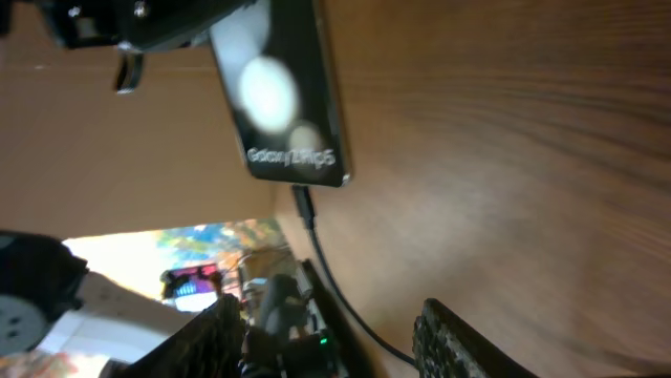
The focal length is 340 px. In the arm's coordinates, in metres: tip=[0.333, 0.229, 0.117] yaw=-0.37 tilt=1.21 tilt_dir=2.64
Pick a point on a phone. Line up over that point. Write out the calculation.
Phone: pixel (268, 37)
Spot straight below the gripper: (626, 240)
Offset right in the picture ≈ -0.083 m
Offset up in the picture ≈ 0.079 m
Picture right, in the arm's axes = (cos(yaw), sin(yaw)) = (cos(-0.37), sin(-0.37)) = (0.932, -0.362)
Picture up, in the arm's axes = (-sin(yaw), cos(yaw)) = (0.362, 0.932)
Move = offset right · picture right + offset up · picture up = -0.083 · (0.932, -0.362) + 0.079 · (0.362, 0.932) = (-0.049, 0.104) m
Target = tip + move = (0.333, 0.229) + (-0.049, 0.104) = (0.284, 0.333) m
Distance to move = √((-0.049)² + 0.104²) = 0.115 m
Lined up before the move (within 0.02 m)? 0.115 ≥ 0.02, so no
